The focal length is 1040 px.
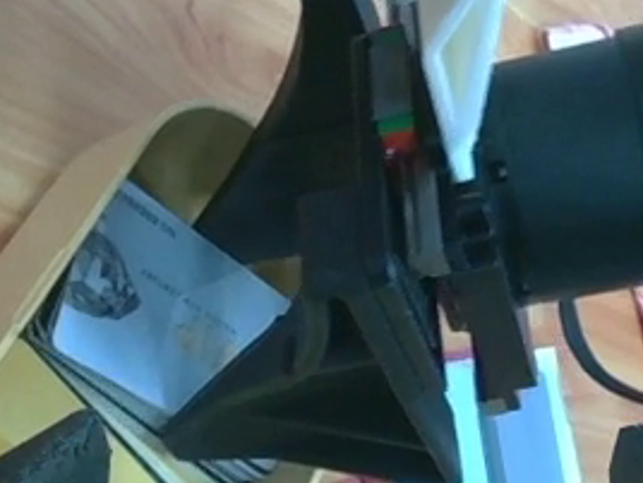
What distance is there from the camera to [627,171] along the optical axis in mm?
209

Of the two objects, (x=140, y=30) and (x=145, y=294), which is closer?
(x=145, y=294)

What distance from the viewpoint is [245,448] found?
0.269 meters

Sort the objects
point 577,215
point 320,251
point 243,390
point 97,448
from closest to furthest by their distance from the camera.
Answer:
point 97,448 → point 320,251 → point 577,215 → point 243,390

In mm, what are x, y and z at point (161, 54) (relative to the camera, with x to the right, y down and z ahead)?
(-52, -61, 348)

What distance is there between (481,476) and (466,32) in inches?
11.01

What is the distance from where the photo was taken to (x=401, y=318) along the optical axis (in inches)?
7.54

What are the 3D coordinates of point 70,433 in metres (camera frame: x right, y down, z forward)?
(-0.032, 0.025, 0.132)

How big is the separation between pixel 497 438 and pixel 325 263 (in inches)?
10.94

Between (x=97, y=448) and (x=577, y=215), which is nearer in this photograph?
(x=97, y=448)

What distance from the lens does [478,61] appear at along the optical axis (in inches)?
7.13

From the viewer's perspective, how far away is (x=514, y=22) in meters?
0.583

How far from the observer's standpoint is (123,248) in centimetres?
27.7

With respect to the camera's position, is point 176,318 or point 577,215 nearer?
point 577,215

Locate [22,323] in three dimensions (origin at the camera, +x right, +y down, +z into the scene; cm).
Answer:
(-6.5, 1.8, 23.1)

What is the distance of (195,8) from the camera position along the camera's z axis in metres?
0.367

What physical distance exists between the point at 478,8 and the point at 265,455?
14.1cm

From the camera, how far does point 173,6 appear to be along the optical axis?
35.9 centimetres

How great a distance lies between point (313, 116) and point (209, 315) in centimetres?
7.0

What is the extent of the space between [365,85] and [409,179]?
0.024 meters

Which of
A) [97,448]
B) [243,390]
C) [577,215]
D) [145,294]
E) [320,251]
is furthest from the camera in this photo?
[145,294]

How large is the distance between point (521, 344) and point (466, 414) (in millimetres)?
204

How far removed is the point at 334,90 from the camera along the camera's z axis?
25.5 centimetres
